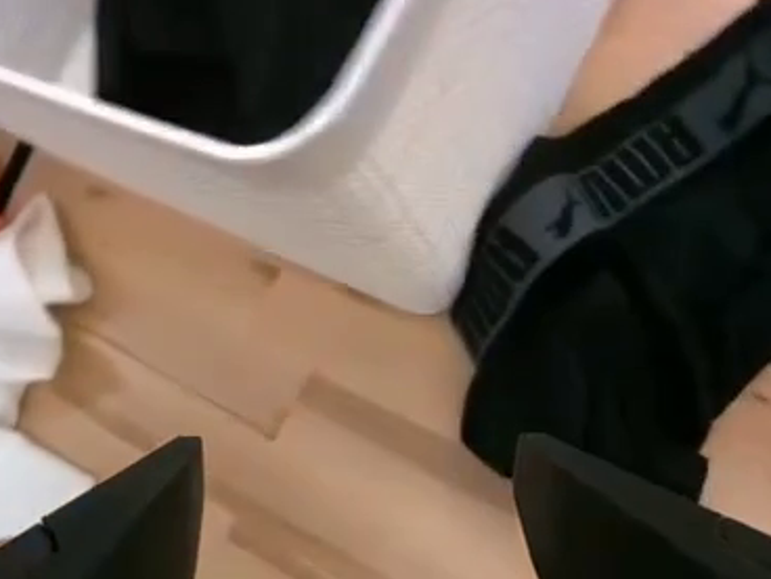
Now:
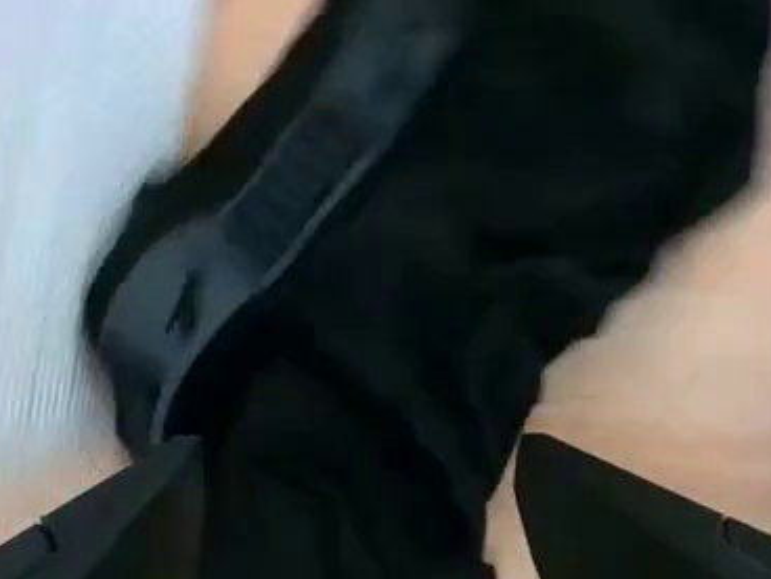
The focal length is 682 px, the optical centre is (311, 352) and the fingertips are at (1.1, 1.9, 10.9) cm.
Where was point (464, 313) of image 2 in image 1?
[742, 281]
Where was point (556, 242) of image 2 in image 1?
out of view
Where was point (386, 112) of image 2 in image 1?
[722, 130]
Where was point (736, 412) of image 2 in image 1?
out of view
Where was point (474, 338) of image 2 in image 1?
[744, 300]
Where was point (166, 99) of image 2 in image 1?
[562, 85]
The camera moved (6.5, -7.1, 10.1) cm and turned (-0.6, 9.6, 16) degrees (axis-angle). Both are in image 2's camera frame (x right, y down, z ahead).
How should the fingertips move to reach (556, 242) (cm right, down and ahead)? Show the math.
Same point in image 1: out of view, so can't triangulate
Depth by eye: about 19.7 cm
Right of the camera = (x - centre x) * depth / focal length = (556 - 311) * 19.7 / 682 = 7.1 cm
Down from the camera = (y - centre y) * depth / focal length = (242 - 352) * 19.7 / 682 = -3.2 cm
Offset = (right, down, depth) - fingertips = (7.1, -3.2, 19.7) - (1.1, 1.9, 10.9) = (6.0, -5.1, 8.8) cm
If I closed now, would that point be between the fingertips? no
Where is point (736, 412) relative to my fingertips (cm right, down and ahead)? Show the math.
Same point in image 1: out of view, so can't triangulate
Depth by eye: about 19.3 cm
Right of the camera: about 12.2 cm
Down from the camera: about 1.7 cm
Offset = (right, down, depth) - fingertips = (12.2, 1.7, 19.3) - (1.1, 1.9, 10.9) = (11.1, -0.2, 8.4) cm
If I closed now, would that point be between the fingertips? no
